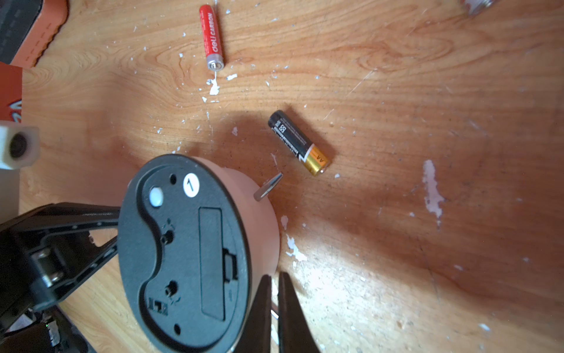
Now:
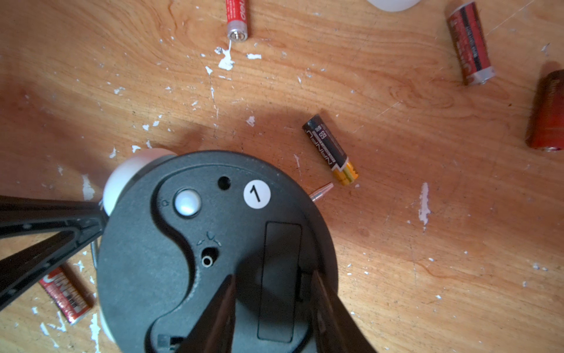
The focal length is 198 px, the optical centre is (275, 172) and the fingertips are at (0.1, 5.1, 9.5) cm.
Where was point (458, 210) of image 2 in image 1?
[496, 194]
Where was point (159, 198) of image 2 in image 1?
[142, 195]
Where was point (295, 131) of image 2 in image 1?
[269, 131]
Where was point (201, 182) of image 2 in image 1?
[162, 180]
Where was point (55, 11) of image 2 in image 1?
[131, 91]
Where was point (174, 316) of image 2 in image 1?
[154, 283]
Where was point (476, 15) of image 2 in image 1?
out of view
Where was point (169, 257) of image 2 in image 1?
[147, 237]
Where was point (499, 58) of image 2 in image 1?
out of view
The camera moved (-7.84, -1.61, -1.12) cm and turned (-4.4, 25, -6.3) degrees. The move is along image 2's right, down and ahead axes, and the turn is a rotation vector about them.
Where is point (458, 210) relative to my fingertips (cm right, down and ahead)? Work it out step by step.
Same point in image 1: (496, 194)
Lens distortion: small
With the camera's turn undone = (496, 194) rotated by (4.4, -25, 6.3) degrees = (357, 188)
Shift in x = 357 − 458 = -101 px
Pixels from centre = 357 − 275 = 82 px
Depth = (focal length × move right − pixels from centre × move ahead) ÷ shift = (198 × (-7.84) − 82 × (-1.12)) ÷ (-101) = (-1552.32 − (-91.84)) ÷ (-101) = -1460.48 ÷ (-101) = 14.5 cm
Right of the camera ≈ 13.5 cm
Down from the camera ≈ 2.6 cm
From the fingertips = (right, down, depth) − fingertips = (13.5, 2.6, 14.5) − (0.1, 5.1, 9.5) = (13.4, -2.5, 5.0) cm
Between the fingers? no
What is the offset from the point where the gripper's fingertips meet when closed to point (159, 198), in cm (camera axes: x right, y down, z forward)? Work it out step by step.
Same point in image 1: (142, 195)
Lens distortion: small
With the camera's turn undone = (142, 195) rotated by (4.4, -25, 6.3) degrees = (-54, 158)
Shift in x = -54 − 159 = -213 px
Pixels from centre = -54 − 275 = -329 px
Depth = (focal length × move right − pixels from centre × move ahead) ÷ shift = (198 × (-7.84) − (-329) × (-1.12)) ÷ (-213) = (-1552.32 − 368.48) ÷ (-213) = -1920.8 ÷ (-213) = 9.0 cm
Right of the camera = (x − centre x) × depth ÷ focal length = (159 − 275) × 9.0 ÷ 198 = -5.3 cm
Down from the camera = (y − centre y) × depth ÷ focal length = (198 − 172) × 9.0 ÷ 198 = 1.2 cm
From the fingertips = (right, down, depth) − fingertips = (-5.3, 1.2, 9.0) − (0.1, 5.1, 9.5) = (-5.4, -3.9, -0.5) cm
Between the fingers? no
